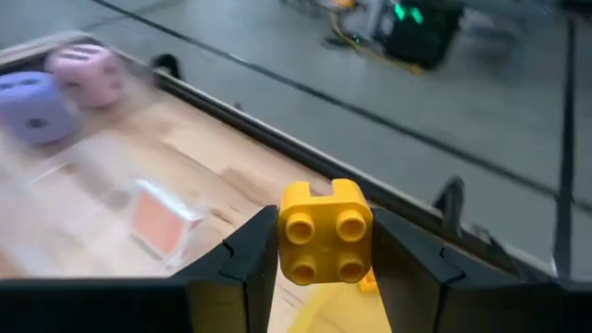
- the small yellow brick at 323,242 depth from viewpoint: 10 centimeters
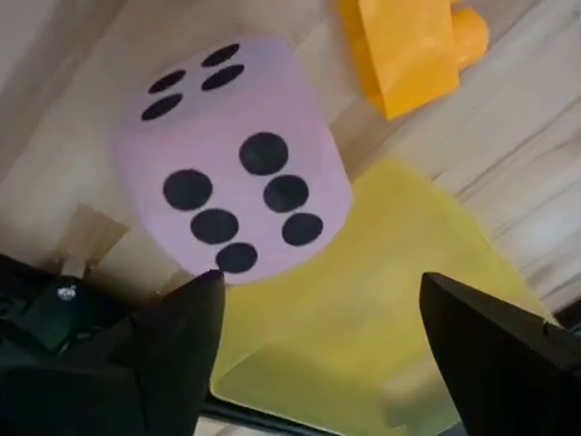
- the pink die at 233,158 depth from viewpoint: 13 centimeters
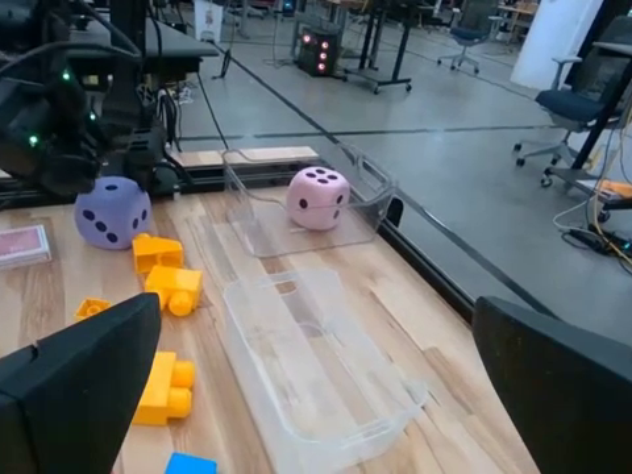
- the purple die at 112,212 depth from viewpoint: 56 centimeters
